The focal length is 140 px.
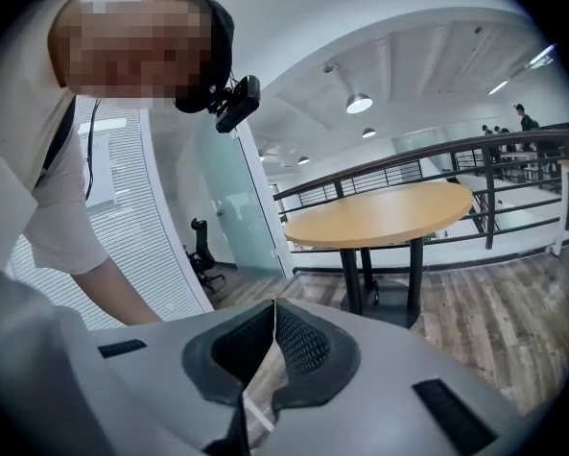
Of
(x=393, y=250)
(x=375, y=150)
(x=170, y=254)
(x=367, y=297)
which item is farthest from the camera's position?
(x=375, y=150)

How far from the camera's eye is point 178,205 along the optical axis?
9.196ft

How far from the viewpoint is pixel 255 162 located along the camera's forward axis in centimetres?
147.8

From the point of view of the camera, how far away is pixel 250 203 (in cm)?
160.2

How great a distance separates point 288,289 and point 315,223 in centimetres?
102.7

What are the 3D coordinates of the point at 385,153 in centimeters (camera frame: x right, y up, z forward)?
(398.7, 291.2, 470.6)

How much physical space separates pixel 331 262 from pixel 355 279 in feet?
2.82

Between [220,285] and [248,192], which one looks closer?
[248,192]

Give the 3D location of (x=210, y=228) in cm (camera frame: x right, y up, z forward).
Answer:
(-126.9, -1.9, 231.7)

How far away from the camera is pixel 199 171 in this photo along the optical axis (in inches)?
78.19

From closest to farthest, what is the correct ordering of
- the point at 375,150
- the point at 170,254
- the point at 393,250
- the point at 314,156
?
the point at 170,254
the point at 393,250
the point at 375,150
the point at 314,156

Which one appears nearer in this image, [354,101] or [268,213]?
[268,213]

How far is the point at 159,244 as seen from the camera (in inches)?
29.77

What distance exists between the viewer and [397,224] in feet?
1.16

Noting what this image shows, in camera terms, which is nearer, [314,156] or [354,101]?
[354,101]

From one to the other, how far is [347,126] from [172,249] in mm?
6762

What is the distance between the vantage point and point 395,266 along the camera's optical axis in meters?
1.11

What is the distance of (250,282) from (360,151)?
6216 millimetres

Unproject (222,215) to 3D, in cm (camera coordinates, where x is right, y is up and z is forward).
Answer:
(-90.0, 18.0, 198.1)

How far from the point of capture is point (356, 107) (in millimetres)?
2041

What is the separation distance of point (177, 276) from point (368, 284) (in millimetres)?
1457

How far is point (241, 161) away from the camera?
147.6cm

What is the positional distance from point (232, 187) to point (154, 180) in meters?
0.99
